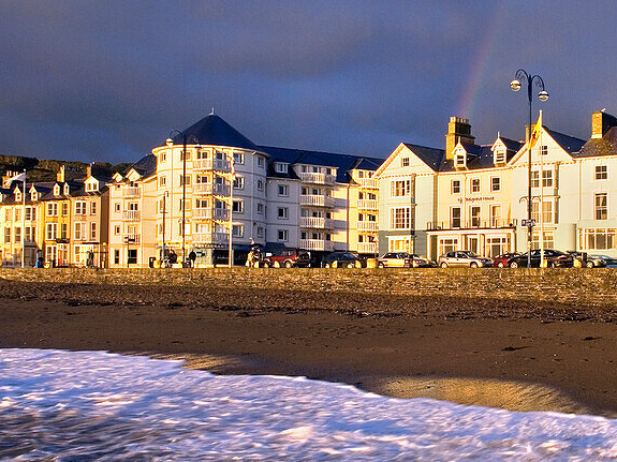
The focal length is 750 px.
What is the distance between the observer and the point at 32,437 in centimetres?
920

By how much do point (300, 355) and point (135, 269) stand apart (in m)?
40.1

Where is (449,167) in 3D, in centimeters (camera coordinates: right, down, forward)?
(1216, -546, 6421)

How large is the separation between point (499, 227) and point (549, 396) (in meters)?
49.5

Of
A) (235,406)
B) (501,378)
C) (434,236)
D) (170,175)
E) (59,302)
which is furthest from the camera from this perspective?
(170,175)

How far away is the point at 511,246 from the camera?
58.4 meters

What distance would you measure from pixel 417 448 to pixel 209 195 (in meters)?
66.3

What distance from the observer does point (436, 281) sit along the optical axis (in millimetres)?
35349

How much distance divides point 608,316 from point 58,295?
31026 mm

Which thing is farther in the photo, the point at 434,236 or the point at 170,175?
the point at 170,175

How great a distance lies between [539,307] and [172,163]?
177 feet

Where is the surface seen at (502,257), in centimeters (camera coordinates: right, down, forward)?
(1122, 154, 4239)

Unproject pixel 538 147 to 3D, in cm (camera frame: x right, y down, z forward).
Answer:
(1792, -655, 5741)

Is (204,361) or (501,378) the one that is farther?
(204,361)

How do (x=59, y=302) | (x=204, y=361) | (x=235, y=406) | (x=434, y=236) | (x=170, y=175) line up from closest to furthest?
(x=235, y=406) → (x=204, y=361) → (x=59, y=302) → (x=434, y=236) → (x=170, y=175)

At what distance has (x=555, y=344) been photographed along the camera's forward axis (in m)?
17.4

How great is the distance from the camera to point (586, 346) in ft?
54.8

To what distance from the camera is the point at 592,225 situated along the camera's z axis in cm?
5412

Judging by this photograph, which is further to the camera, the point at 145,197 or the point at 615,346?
the point at 145,197

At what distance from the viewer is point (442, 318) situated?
24644mm

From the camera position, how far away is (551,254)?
4126 centimetres

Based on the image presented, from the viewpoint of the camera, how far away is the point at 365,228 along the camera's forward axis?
256 ft

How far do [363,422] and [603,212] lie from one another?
1925 inches
